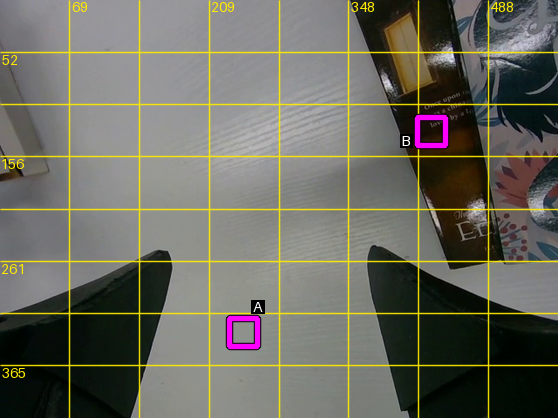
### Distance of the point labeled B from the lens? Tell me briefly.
Somewhere near 184 millimeters.

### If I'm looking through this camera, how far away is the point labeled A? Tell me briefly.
302 millimeters from the camera.

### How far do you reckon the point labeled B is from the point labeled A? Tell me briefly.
approx 222 millimeters

